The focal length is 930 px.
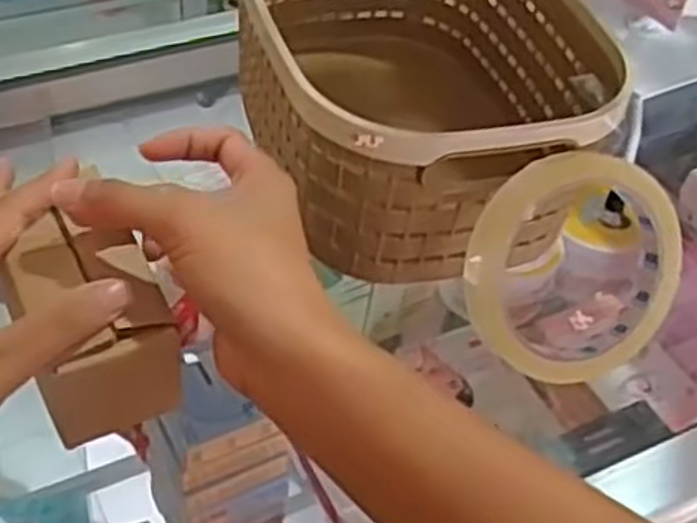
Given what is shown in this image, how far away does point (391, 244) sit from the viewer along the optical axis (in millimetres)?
425

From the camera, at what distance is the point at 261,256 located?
33.4cm

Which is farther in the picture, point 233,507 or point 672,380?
point 672,380

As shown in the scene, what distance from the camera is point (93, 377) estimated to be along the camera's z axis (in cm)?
36.3

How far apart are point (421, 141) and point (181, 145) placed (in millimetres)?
102

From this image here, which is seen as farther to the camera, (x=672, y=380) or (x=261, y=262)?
(x=672, y=380)

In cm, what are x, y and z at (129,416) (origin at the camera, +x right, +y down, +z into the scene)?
(-8.7, 6.1, 37.1)

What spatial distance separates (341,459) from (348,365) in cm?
3.7

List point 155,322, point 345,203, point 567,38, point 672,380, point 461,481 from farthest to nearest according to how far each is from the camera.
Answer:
point 672,380, point 567,38, point 345,203, point 155,322, point 461,481

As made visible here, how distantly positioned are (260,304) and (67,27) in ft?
6.056

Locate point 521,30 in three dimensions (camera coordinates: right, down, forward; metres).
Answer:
(0.093, -0.125, 0.509)

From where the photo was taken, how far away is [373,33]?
586 millimetres

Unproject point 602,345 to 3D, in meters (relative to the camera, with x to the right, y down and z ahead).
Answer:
(0.109, 0.036, 0.424)

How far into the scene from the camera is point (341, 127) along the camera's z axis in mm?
379

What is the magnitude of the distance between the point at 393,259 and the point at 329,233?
31 mm

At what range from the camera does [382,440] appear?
1.036ft

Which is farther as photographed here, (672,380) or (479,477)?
(672,380)

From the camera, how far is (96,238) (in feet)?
1.225

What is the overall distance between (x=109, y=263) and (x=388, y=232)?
125 mm

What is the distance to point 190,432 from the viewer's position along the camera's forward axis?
0.492 meters

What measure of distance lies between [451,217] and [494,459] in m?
0.133

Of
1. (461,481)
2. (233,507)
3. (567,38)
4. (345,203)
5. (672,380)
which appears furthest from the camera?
(672,380)

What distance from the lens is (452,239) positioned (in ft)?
1.401
